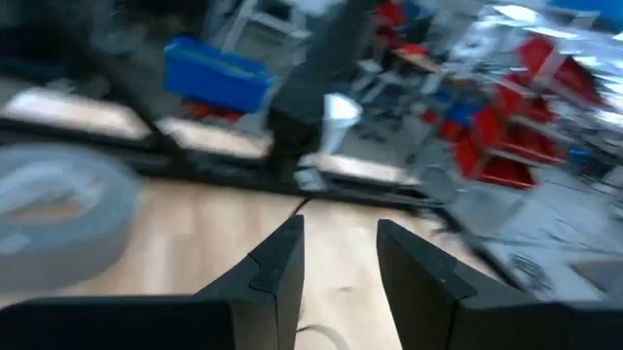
pixel (515, 224) camera depth: 123.8 in
farther from camera (pixel (472, 146) vs pixel (235, 284)): pixel (472, 146)
distance from camera to pixel (18, 86): 69.7 in
distance camera to pixel (3, 188): 10.3 in
range to pixel (150, 173): 15.6 in
pixel (352, 34) distance to camera: 17.3 in
